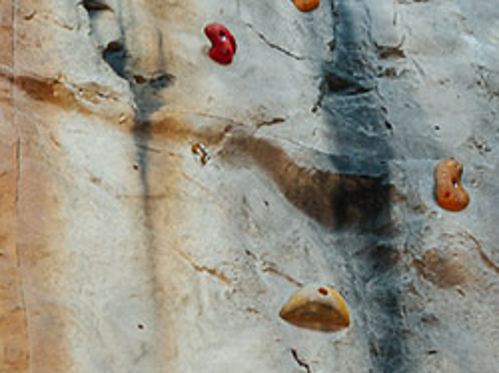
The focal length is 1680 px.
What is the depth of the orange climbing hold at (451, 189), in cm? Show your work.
Endpoints: (442, 159), (455, 213)
True size: about 12.8 cm
Size in the image = sqrt((455 - 442)^2 + (213 - 159)^2) = 56 px
Distance = focal length * true size / size in the image = 1680 * 12.8 / 56 = 384.0 cm
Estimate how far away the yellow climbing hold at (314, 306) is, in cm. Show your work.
Endpoints: (279, 314), (350, 314)
True size: about 15.0 cm
Size in the image = 350 - 279 = 71 px
Distance = focal length * true size / size in the image = 1680 * 15.0 / 71 = 354.9 cm
